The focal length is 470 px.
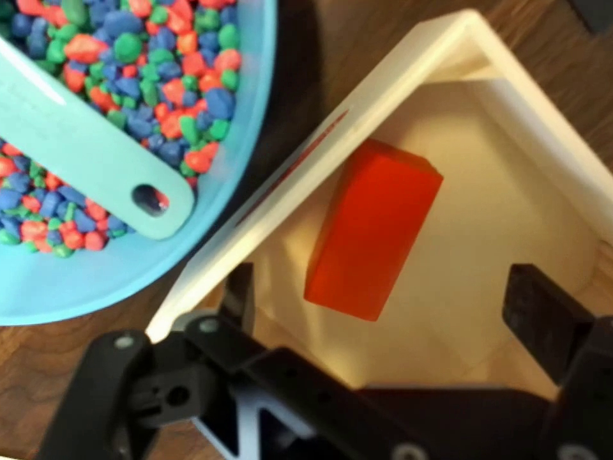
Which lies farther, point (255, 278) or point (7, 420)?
point (7, 420)

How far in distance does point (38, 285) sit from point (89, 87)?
6.6cm

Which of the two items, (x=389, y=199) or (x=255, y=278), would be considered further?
(x=255, y=278)

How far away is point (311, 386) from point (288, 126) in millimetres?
118

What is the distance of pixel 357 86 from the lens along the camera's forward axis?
17.5 centimetres

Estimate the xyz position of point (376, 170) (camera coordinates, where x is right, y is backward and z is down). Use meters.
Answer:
(0.022, -0.152, -0.019)

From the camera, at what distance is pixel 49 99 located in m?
0.121

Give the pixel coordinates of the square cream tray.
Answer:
[571, 137]

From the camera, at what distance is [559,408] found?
8.0cm

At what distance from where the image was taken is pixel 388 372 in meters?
0.221

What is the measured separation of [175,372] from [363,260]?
0.077 meters

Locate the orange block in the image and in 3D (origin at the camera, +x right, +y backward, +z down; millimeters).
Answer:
[373,229], at (22, -159, 0)

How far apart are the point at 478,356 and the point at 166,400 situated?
6.03 inches

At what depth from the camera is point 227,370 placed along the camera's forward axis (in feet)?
0.318

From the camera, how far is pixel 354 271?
165 millimetres

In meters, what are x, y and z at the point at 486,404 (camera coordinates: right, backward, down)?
(0.035, -0.092, 0.034)

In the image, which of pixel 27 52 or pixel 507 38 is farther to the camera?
pixel 507 38

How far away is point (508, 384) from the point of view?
20.2 cm

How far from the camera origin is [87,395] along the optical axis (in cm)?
8.9
